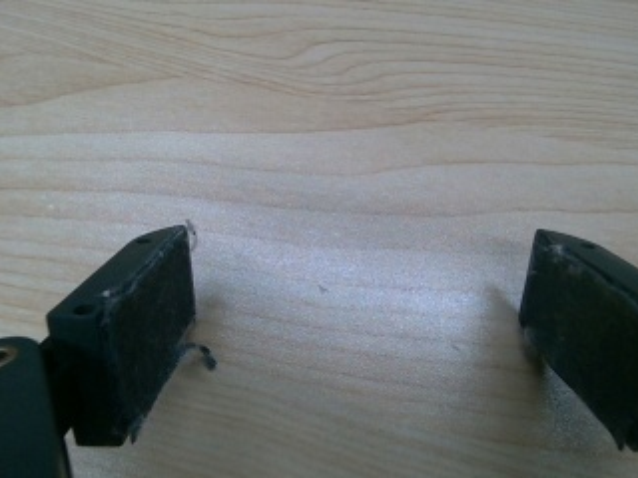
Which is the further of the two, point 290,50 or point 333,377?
point 290,50

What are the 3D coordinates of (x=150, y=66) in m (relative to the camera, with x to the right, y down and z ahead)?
(-0.054, -0.056, 0.139)

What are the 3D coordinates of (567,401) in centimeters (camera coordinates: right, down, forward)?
(5.4, 3.5, 9.3)

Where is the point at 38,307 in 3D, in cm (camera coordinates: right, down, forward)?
(-6.7, 1.6, 10.3)

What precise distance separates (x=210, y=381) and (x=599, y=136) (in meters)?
0.126

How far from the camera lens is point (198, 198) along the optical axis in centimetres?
11.7

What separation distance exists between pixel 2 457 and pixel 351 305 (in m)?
0.072

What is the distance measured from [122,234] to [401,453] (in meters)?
0.085

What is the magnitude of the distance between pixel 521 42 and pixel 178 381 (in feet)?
0.482

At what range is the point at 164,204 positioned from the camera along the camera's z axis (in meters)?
0.116

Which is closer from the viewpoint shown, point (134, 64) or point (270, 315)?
point (270, 315)

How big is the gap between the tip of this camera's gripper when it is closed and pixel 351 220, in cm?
1.1

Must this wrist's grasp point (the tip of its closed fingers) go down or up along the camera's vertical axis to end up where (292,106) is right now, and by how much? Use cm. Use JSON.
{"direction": "up", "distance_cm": 4.7}

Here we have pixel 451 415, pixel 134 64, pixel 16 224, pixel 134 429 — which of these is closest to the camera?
pixel 134 429

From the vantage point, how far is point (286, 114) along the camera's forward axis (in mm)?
130

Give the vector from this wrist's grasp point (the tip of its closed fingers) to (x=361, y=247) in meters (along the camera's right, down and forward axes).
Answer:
(0.001, -0.004, -0.003)

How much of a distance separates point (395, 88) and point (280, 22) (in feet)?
0.159

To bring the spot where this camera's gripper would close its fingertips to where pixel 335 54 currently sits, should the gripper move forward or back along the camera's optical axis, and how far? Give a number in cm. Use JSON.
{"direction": "forward", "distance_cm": 2.9}

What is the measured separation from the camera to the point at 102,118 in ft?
0.425

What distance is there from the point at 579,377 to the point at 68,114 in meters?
0.146

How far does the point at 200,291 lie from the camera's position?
4.12 inches

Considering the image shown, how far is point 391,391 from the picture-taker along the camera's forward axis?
0.309 feet

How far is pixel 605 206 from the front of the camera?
0.376 ft

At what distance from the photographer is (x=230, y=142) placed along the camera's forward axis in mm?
125

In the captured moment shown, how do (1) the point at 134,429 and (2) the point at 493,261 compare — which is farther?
(2) the point at 493,261

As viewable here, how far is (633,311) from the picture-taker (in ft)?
0.203

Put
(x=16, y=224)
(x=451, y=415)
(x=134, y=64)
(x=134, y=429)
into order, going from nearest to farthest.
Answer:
(x=134, y=429) < (x=451, y=415) < (x=16, y=224) < (x=134, y=64)
